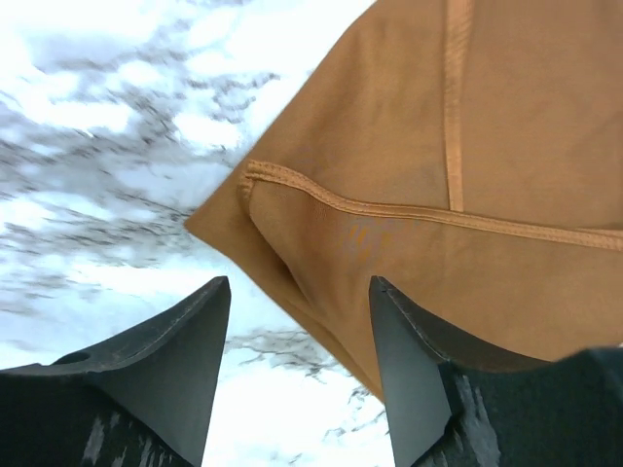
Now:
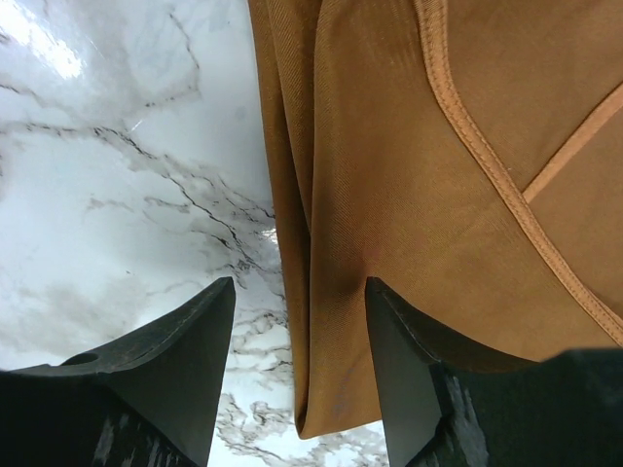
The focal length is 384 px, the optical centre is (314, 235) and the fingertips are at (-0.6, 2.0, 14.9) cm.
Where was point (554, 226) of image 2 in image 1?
[506, 210]
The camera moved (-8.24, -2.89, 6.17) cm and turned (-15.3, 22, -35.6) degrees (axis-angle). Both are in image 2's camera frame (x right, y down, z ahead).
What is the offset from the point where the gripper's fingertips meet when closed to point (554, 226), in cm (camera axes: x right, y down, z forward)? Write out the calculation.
Same point in image 1: (506, 210)
Lens distortion: small
Corrected for the turn = (506, 210) rotated by (15.3, -22, 35.6) degrees = (365, 183)
Shift in x = 365 - 554 = -189 px
Pixels from centre = 365 - 314 = 51 px
Depth = (focal length * move right - pixels from centre * move ahead) / shift = (384 * (-8.24) - 51 * 6.17) / (-189) = (-3164.16 - 314.67) / (-189) = -3478.83 / (-189) = 18.4 cm
Right of the camera: about 11.7 cm
Down from the camera: about -0.5 cm
Offset = (right, down, depth) - fingertips = (11.7, -0.5, 18.4) - (-0.6, 2.0, 14.9) = (12.3, -2.5, 3.5) cm
If I closed now, would that point be between the fingertips? no
